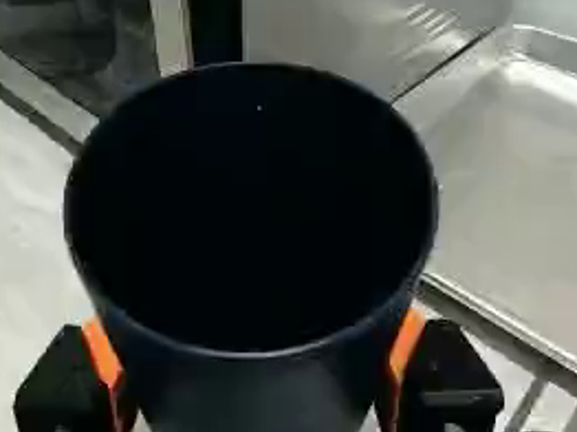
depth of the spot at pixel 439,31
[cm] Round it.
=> 39 centimeters
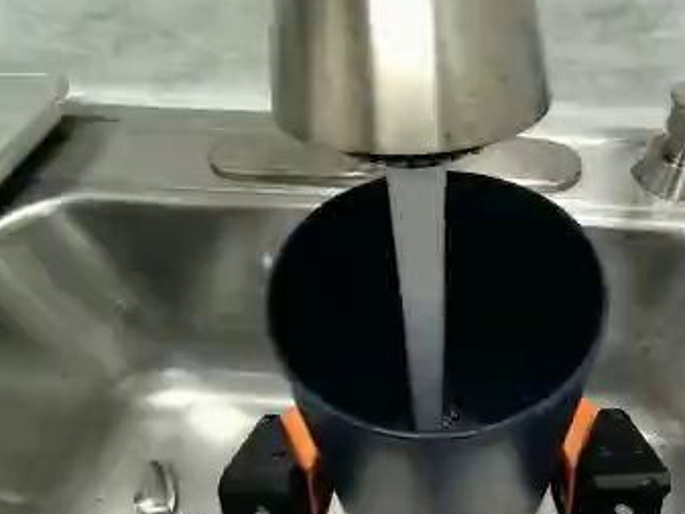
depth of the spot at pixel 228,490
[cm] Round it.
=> 12 centimeters
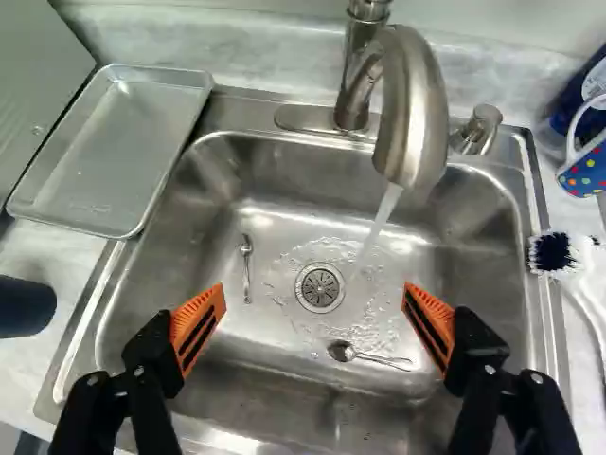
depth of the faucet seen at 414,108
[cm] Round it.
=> 14 centimeters
